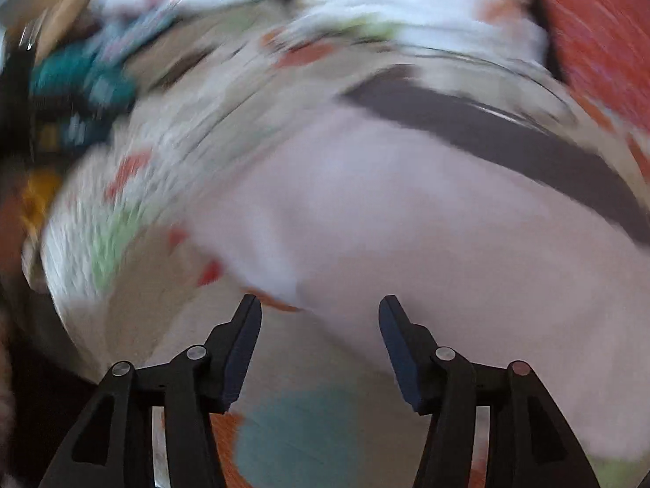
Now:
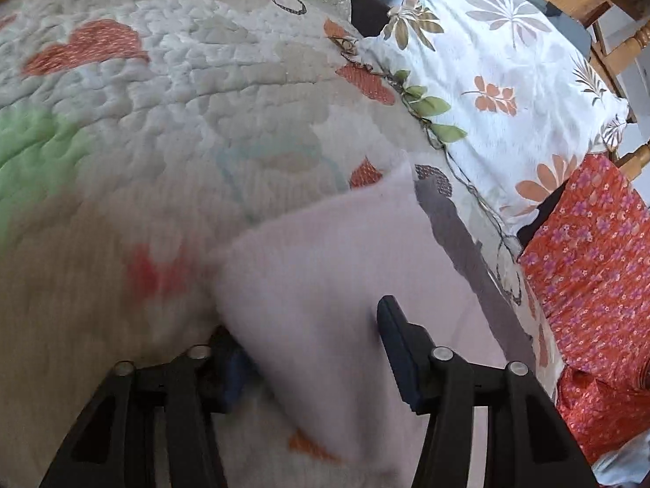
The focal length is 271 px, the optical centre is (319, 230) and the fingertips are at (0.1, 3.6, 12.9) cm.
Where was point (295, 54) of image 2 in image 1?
[241, 83]
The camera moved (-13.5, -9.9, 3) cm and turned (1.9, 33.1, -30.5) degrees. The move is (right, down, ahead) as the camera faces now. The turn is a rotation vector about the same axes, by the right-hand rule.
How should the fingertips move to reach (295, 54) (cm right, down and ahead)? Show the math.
Same point in image 1: (241, 83)
Lens distortion: significant, but it mostly cancels in the depth
With the camera's turn undone = (241, 83) rotated by (-1.9, -33.1, 30.5) degrees = (155, -19)
Shift in x = 155 - 295 = -140 px
Pixels from centre = 155 - 319 = -164 px
Depth = (focal length * move right - pixels from centre * move ahead) / shift = (271 * (-13.5) - (-164) * 3) / (-140) = (-3658.5 - (-492)) / (-140) = -3166.5 / (-140) = 22.6 cm
Right of the camera ≈ -2.4 cm
Down from the camera ≈ -17.3 cm
Offset = (right, down, depth) - fingertips = (-2.4, -17.3, 22.6) - (0.1, 3.6, 12.9) = (-2.5, -20.9, 9.7) cm
Between the fingers? no
